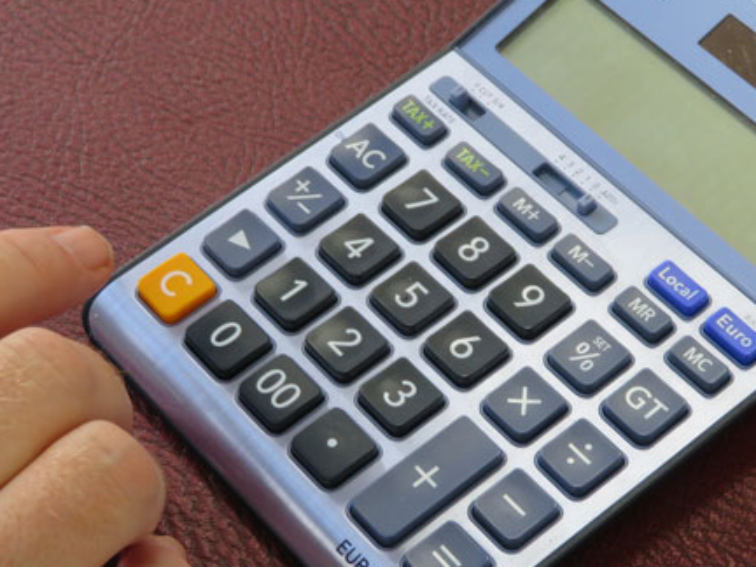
Q1. Give me the range from the camera to the calculator keypad located at (450, 352). In millimeters, please.
A1. 444

